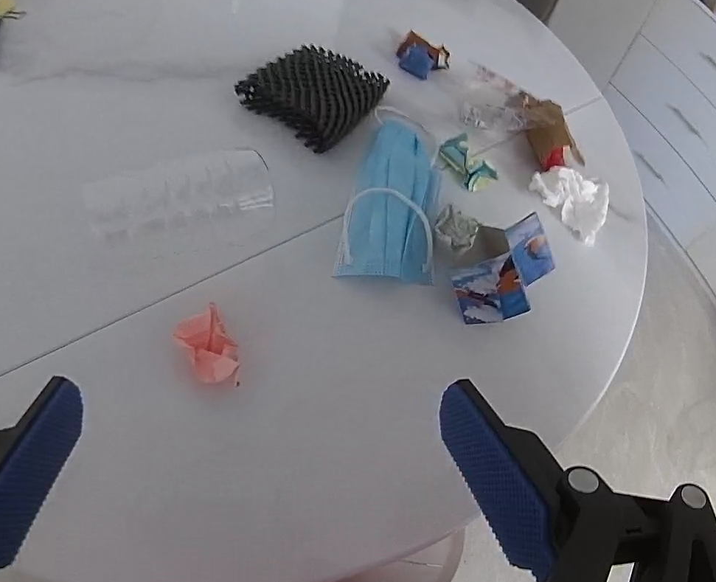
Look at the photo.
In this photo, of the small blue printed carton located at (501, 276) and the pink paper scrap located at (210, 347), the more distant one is the small blue printed carton.
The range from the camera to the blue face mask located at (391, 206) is 32.2 cm.
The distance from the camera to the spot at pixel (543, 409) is 31.7 cm.
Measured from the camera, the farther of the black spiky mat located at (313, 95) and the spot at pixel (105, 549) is the black spiky mat located at (313, 95).
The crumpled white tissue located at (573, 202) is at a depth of 42.4 cm.
